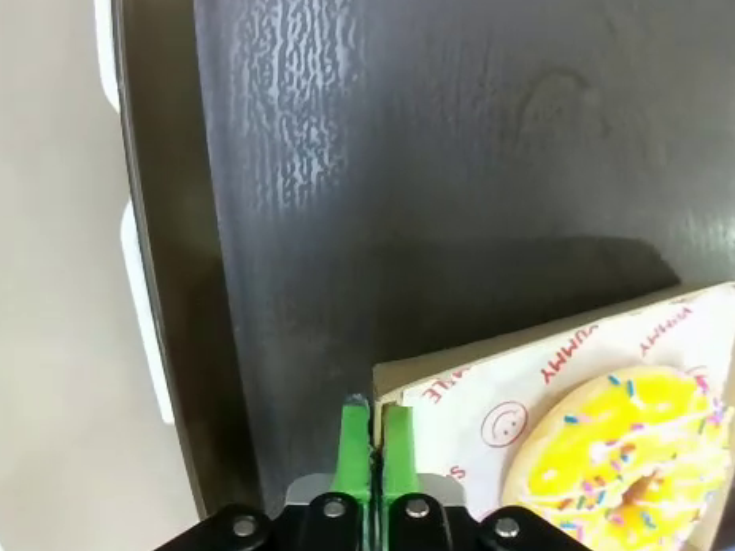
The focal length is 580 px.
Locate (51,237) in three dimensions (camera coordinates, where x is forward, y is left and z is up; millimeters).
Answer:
(379, 232, 28)

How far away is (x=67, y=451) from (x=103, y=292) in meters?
0.156

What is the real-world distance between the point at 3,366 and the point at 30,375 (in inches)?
1.04

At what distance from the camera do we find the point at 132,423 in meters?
0.425

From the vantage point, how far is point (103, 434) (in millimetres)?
427

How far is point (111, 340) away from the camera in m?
0.405

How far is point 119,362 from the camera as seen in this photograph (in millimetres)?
410

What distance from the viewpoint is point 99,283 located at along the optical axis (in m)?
0.392

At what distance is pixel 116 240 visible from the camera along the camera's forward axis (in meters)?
0.384

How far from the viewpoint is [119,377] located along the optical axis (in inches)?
16.27

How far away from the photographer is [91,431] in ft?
1.395

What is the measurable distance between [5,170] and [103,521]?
0.316 m

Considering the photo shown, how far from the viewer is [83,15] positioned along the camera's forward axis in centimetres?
33.7

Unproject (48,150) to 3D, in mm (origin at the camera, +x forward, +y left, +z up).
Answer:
(362, 227, 90)

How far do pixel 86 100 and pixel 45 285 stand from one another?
14.2 centimetres

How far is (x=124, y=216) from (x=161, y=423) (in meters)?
0.165

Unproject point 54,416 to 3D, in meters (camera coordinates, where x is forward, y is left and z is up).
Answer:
(0.420, 0.259, -0.117)
